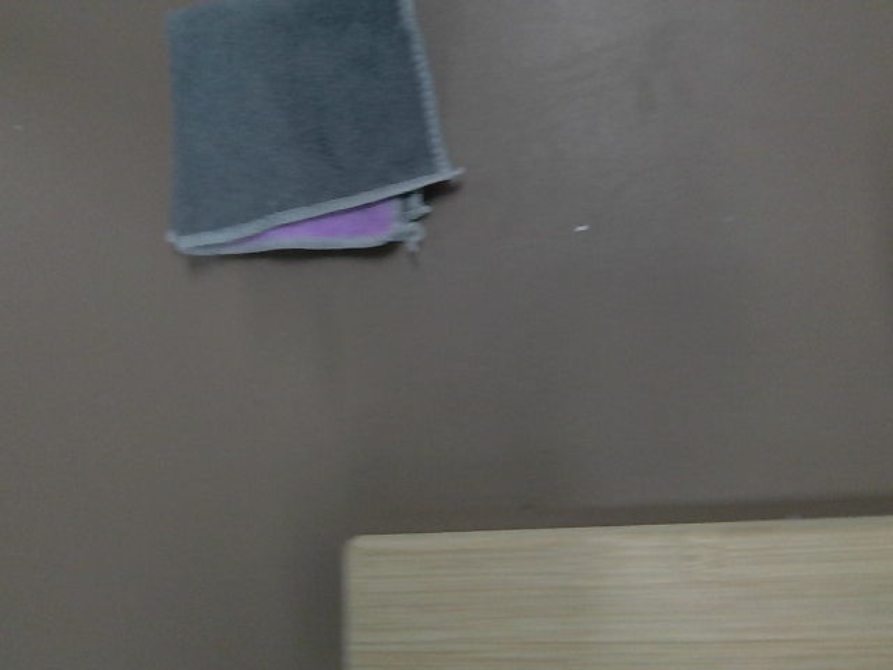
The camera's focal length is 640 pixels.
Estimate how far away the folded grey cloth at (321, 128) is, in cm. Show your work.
Actual span: about 13.5 cm
Edge pixels: (173, 128), (440, 128)
Span in the image = 440 - 173 = 267 px
Distance = focal length * actual span / span in the image = 640 * 13.5 / 267 = 32.4 cm
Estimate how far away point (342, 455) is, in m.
0.298
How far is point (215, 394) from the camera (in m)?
0.309
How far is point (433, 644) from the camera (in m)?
0.269
